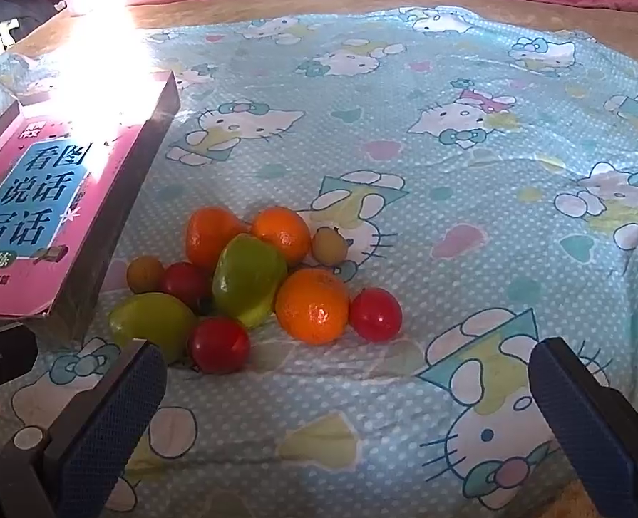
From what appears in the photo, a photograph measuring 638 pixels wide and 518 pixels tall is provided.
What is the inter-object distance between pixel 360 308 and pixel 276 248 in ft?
0.19

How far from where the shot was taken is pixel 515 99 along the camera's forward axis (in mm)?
386

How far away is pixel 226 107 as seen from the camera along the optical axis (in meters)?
0.41

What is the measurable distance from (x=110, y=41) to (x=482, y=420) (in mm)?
711

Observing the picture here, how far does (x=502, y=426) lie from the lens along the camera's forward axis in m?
0.19

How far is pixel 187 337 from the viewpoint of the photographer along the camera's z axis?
226 millimetres

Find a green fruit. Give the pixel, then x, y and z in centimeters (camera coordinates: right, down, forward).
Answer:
(247,276), at (-3.8, 1.0, 23.4)

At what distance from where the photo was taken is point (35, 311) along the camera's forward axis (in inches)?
9.73

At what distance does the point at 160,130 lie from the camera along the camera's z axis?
14.66 inches

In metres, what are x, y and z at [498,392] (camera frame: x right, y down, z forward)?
(0.087, 0.068, 0.196)

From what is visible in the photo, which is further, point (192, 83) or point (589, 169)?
point (192, 83)

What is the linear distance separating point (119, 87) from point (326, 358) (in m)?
0.38

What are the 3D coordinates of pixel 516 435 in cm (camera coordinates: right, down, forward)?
(9.3, 8.8, 18.5)

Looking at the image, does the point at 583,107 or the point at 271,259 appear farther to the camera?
the point at 583,107

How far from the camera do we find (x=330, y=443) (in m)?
0.19

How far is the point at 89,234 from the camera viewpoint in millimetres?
254

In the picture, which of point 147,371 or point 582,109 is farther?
point 582,109

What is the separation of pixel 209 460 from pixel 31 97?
18.13 inches
